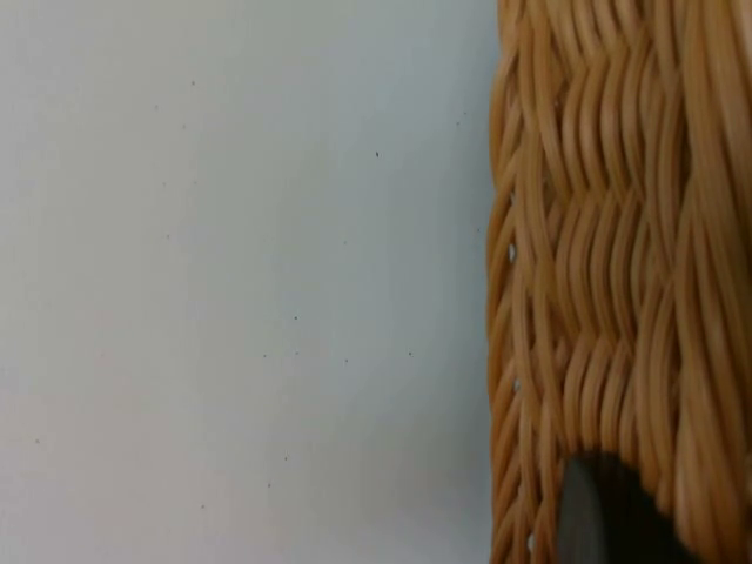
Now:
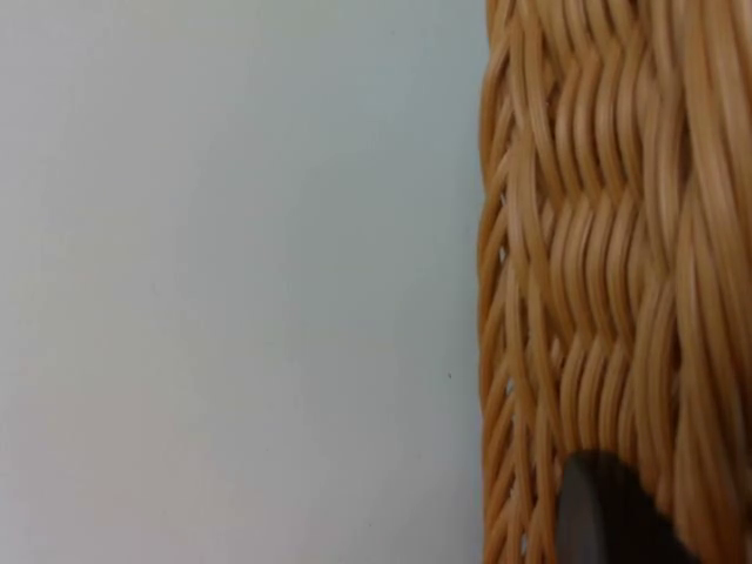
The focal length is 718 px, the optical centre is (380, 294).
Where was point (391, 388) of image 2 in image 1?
[311, 171]
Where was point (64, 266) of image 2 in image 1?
out of view
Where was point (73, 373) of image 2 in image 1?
out of view
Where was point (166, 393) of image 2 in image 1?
[34, 171]
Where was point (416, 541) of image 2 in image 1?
[346, 333]
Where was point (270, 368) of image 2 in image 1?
[163, 145]
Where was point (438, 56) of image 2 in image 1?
out of view
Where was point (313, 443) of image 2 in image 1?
[223, 231]
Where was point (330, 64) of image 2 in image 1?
out of view
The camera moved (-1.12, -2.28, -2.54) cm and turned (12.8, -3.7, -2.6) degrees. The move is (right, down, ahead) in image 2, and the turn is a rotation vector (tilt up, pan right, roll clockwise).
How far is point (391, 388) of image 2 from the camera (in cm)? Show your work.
Match in image 1: (311, 171)
Lens distortion: small
Corrected for the turn = (311, 171) rotated by (-12.8, 3.7, 2.6) degrees = (360, 331)
Disparity in y = 331 - 388 = -57 px
Pixels from centre = 331 - 294 = 37 px
Depth = (focal length * move down - pixels from centre * move ahead) / disparity = (718 * (-2.28) - 37 * (-2.54)) / (-57) = (-1637.04 - (-93.98)) / (-57) = -1543.06 / (-57) = 27.1 cm
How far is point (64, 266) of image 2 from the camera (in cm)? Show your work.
Match in image 1: out of view, so can't triangulate
Depth ≈ 21.1 cm
